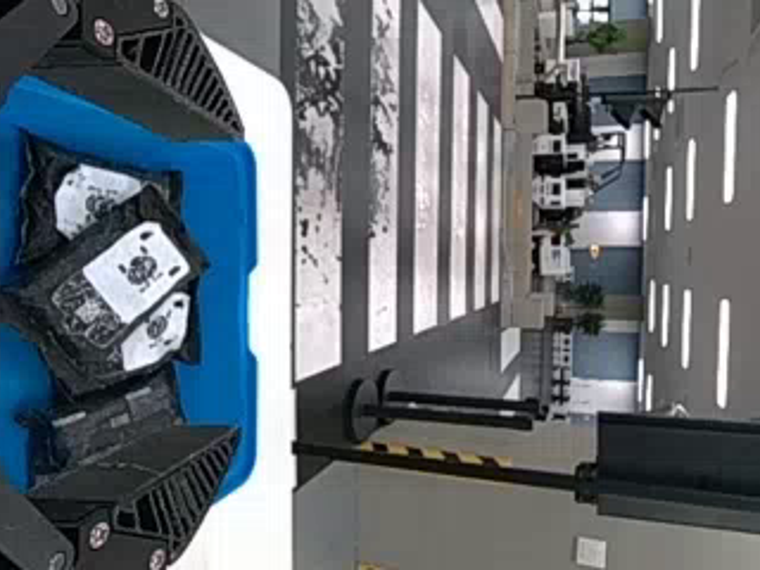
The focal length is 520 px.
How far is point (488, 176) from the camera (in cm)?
580.4
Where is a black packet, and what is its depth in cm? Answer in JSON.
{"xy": [96, 290], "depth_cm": 36.1}
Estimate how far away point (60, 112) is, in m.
0.34
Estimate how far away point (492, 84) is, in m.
5.89
